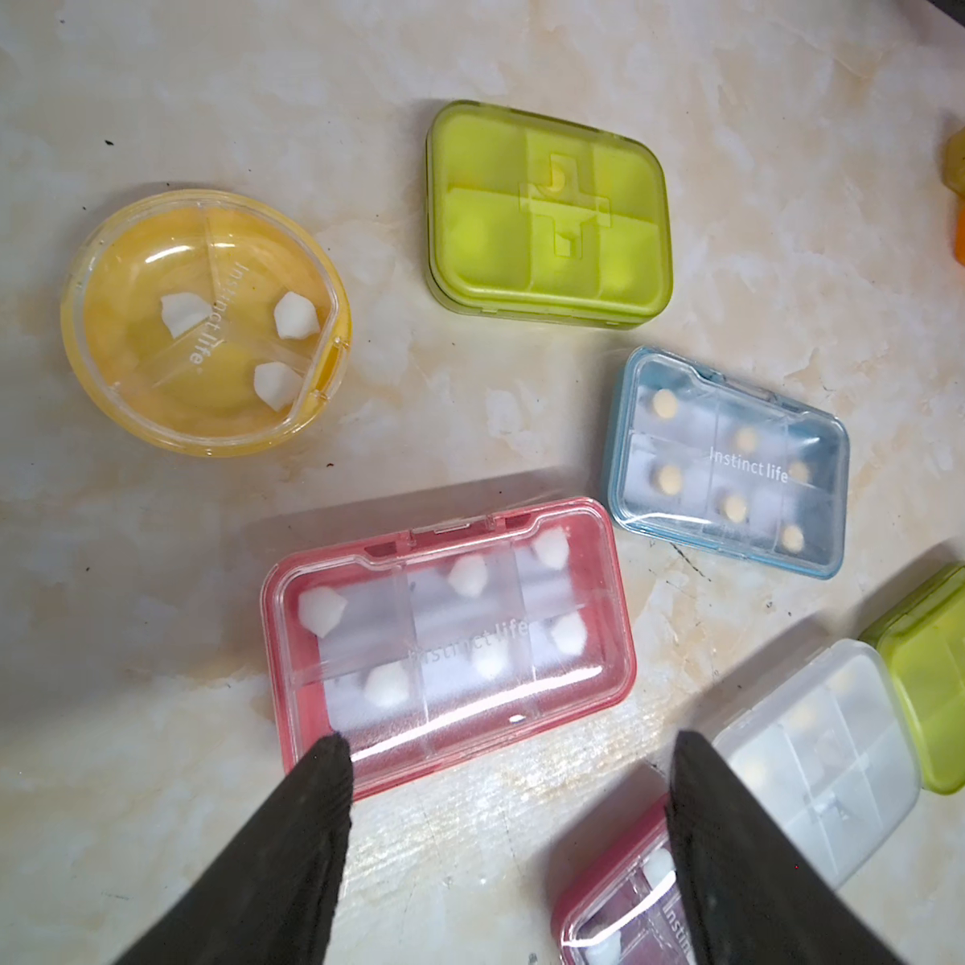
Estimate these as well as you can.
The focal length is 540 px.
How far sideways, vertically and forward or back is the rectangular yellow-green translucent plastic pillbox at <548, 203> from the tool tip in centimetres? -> Right by 1.8 centimeters, up by 8.0 centimeters and forward by 15.7 centimeters
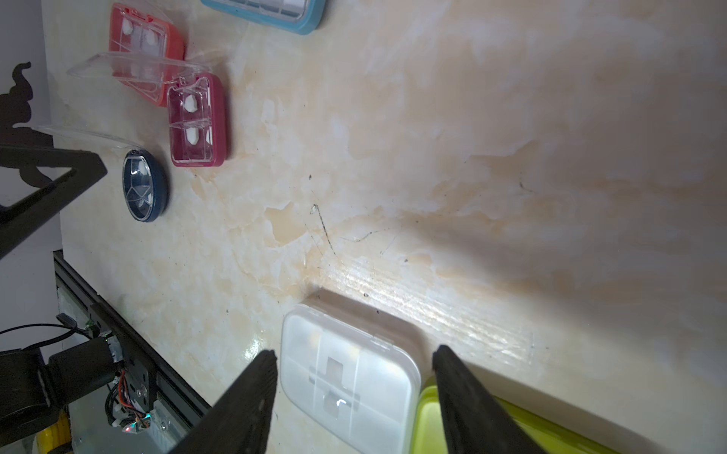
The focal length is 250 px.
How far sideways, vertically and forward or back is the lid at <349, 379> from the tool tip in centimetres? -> Left by 0.5 centimeters, down by 6.5 centimeters and forward by 3.8 centimeters
